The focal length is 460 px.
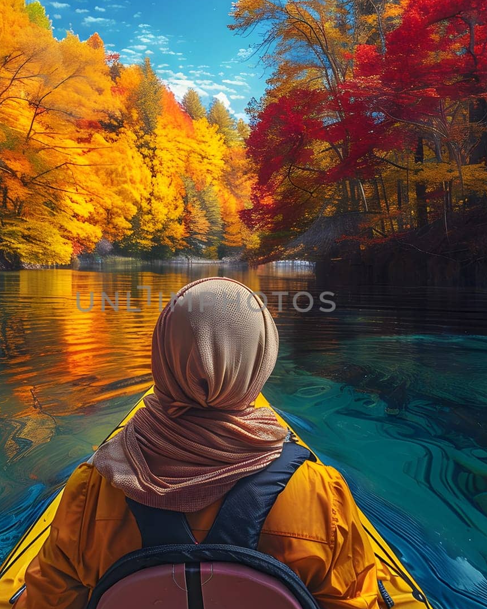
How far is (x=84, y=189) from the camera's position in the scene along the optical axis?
1202cm

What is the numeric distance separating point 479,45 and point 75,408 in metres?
7.50

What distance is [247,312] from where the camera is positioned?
583 mm

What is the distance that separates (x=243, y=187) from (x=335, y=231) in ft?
19.6

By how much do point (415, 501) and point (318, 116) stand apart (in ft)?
26.5

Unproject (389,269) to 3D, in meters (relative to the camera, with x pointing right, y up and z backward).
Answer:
(2.64, 0.65, -8.60)

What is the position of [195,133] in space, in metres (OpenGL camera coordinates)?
(-1.63, 5.63, -14.85)

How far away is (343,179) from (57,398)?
713cm

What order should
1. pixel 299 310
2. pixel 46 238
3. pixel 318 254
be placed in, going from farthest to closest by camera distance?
1. pixel 46 238
2. pixel 318 254
3. pixel 299 310

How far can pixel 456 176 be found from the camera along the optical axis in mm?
7127

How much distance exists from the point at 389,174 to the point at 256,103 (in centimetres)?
341

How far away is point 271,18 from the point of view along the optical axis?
9.09 meters

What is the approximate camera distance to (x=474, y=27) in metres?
6.96

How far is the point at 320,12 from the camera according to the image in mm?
9057

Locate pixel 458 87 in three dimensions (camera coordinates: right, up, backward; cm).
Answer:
(316, 323, -704)

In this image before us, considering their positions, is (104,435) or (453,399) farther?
(453,399)

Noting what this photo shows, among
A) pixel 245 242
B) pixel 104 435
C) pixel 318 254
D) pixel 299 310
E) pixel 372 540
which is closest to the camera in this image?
pixel 372 540

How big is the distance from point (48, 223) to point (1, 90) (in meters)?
3.27

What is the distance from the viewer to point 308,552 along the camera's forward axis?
538 millimetres

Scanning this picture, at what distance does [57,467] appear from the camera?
6.96 feet

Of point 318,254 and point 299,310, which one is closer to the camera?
point 299,310

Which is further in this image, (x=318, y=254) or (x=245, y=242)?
(x=245, y=242)

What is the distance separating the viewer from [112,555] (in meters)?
0.53
